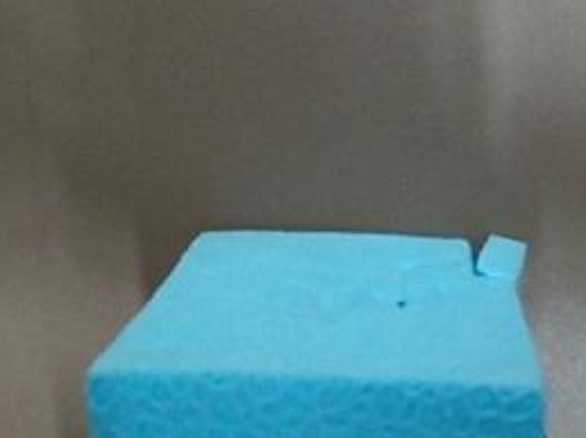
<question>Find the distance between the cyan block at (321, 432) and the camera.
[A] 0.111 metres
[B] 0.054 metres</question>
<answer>A</answer>
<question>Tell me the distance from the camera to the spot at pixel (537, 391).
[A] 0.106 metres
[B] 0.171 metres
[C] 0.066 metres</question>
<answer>A</answer>
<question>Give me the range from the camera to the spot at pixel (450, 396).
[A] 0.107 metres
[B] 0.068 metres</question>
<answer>A</answer>
